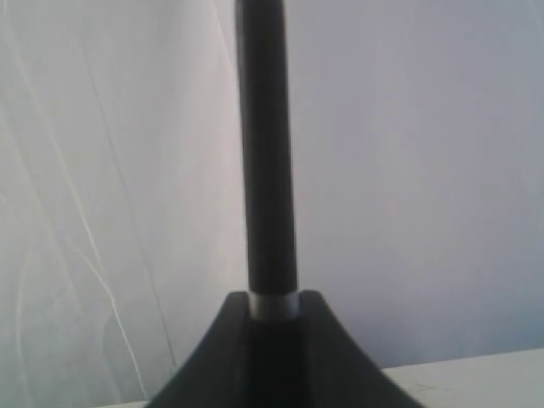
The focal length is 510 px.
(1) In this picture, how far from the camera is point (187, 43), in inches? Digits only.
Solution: 20.2
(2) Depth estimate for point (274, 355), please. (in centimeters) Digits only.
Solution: 9.8
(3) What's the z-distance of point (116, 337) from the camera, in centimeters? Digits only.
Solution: 62.8
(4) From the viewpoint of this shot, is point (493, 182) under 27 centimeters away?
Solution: No.
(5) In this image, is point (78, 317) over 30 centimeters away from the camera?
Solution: Yes.
